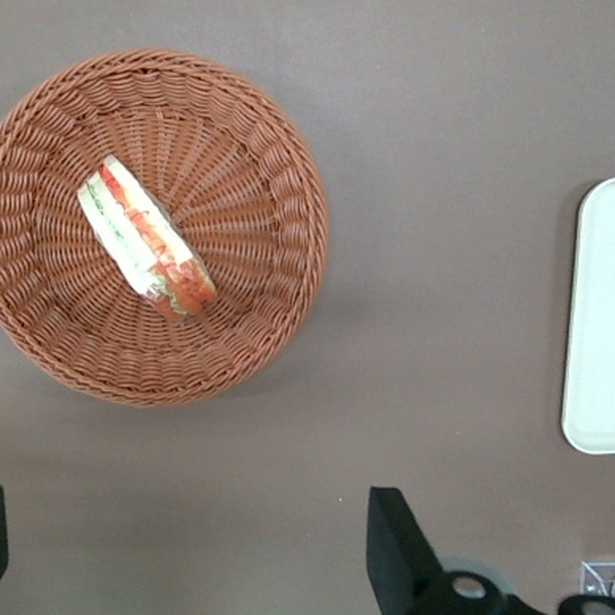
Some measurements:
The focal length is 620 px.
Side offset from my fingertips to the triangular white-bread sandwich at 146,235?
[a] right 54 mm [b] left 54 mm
[b]
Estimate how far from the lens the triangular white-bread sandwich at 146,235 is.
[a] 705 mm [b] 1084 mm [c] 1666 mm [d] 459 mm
[d]
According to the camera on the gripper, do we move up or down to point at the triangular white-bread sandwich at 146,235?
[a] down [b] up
[b]
